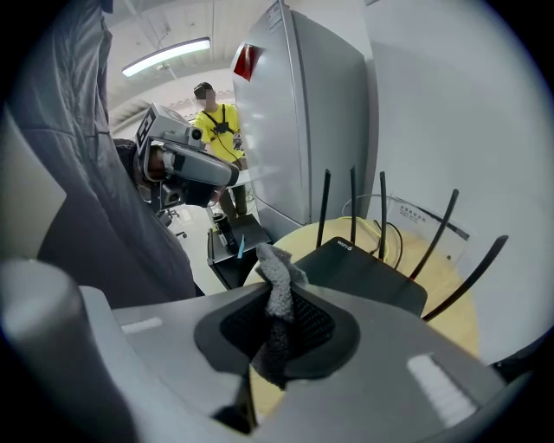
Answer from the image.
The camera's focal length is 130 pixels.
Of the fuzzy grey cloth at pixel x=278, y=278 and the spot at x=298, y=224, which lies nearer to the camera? The fuzzy grey cloth at pixel x=278, y=278 is closer to the camera.
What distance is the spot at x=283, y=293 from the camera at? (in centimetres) The camera is 8.7 cm from the spot at x=283, y=293.
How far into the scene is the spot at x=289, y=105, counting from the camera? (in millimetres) About 319 mm from the camera.
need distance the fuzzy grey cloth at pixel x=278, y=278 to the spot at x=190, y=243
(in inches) The distance is about 79.4 in.
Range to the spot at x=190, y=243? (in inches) Its depth is about 64.6 in.
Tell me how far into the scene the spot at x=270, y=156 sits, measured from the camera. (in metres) 0.524 m, roughly.
